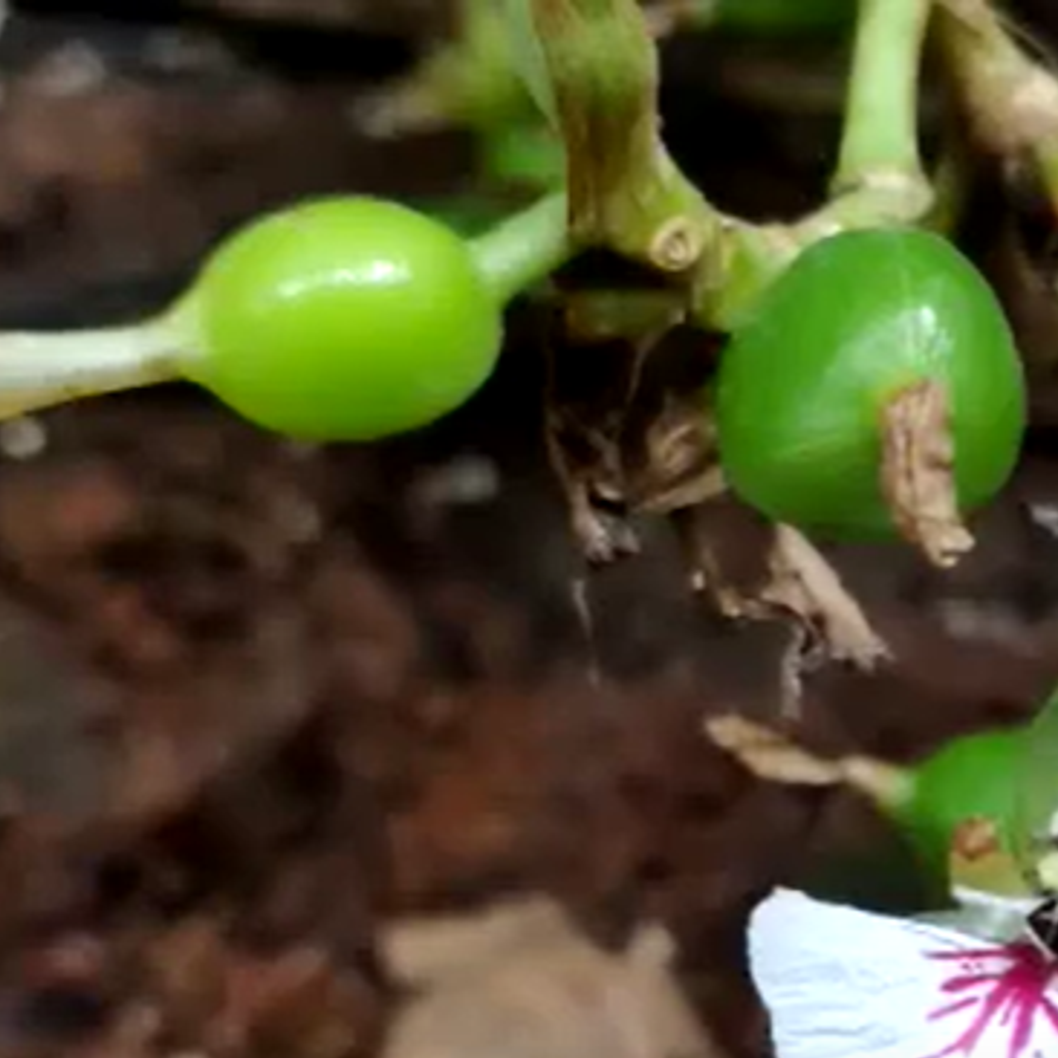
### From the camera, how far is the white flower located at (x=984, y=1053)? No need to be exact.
7 in.

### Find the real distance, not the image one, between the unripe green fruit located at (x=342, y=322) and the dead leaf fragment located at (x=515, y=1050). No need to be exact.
3 in.

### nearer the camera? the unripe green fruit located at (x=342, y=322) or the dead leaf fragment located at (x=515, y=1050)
The unripe green fruit.

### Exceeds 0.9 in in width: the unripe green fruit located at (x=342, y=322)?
No.

